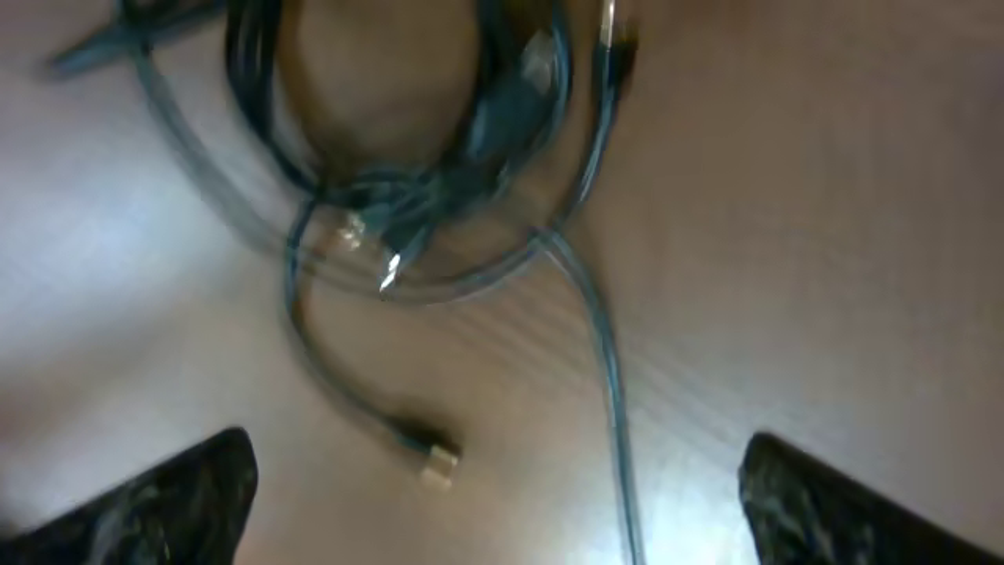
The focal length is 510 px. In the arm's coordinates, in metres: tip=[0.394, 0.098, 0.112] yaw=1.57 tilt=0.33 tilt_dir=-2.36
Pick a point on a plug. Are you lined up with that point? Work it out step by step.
Plug: pixel (432, 460)
Spot straight below the gripper: (569, 306)
Gap right in the picture ≈ -0.065 m
Gap up in the picture ≈ -0.083 m
Picture right, in the arm's axes = (cos(yaw), sin(yaw)) = (cos(1.57), sin(1.57)) = (0.001, 1.000)
Picture up, in the arm's axes = (-sin(yaw), cos(yaw)) = (-1.000, 0.001)
Move = gap right × picture right + gap up × picture up = -0.065 × (0.001, 1.000) + (-0.083) × (-1.000, 0.001) = (0.083, -0.065) m
Target = tip + move = (0.394, 0.098) + (0.083, -0.065) = (0.477, 0.033) m
Length of the move = √(0.083² + (-0.065)²) = 0.105 m
Lined up (within 0.02 m)? 0.105 ≥ 0.02, so no
